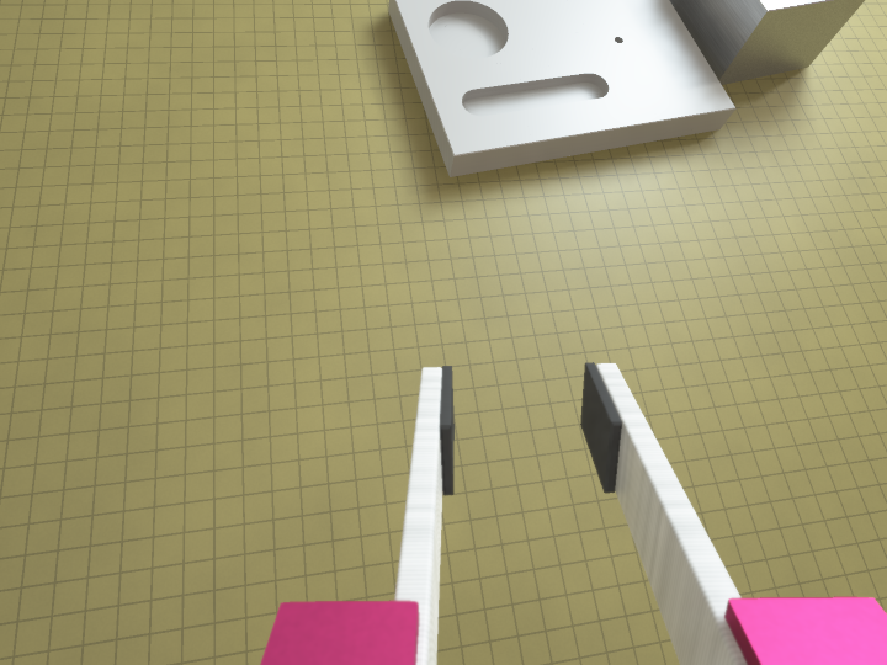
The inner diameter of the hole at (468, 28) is 4 centimetres.
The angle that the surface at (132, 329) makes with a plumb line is 90°.
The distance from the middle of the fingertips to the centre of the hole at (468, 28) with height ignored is 25 centimetres.
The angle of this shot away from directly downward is 24°.
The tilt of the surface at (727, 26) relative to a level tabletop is 90°.
